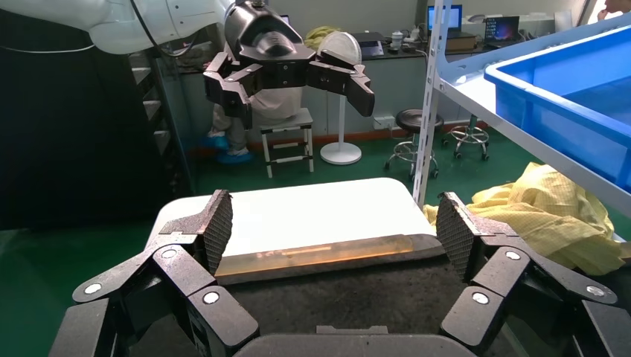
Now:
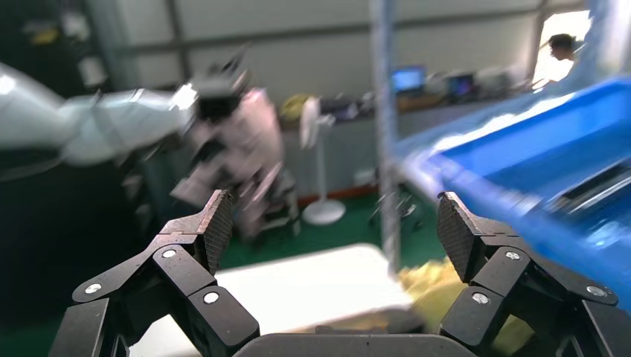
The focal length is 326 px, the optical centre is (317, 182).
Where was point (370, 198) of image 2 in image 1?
[388, 143]
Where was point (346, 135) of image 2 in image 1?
[370, 75]
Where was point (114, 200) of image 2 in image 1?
[132, 119]
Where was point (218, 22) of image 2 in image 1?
out of view
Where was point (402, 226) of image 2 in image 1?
hidden
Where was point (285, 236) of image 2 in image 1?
[300, 169]
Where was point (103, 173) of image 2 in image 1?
[121, 90]
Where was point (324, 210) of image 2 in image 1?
[340, 152]
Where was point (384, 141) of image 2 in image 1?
[432, 60]
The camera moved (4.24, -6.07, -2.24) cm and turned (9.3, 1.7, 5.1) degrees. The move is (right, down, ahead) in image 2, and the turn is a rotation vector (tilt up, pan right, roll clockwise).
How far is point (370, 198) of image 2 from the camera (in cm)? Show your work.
Match in image 1: (388, 143)
Lens distortion: small
Without the rotation = (388, 143) rotated by (-9.3, -1.7, -5.1) degrees = (376, 190)
Shift in y = 190 - 198 = -8 px, too small to triangulate
Depth by eye: about 280.6 cm
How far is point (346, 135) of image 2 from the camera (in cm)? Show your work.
Match in image 1: (370, 75)
Lens distortion: small
Without the rotation = (370, 75) rotated by (-9.3, -1.7, -5.1) degrees = (351, 128)
Shift in y = 128 - 135 = -7 px, too small to triangulate
Depth by eye: about 265.6 cm
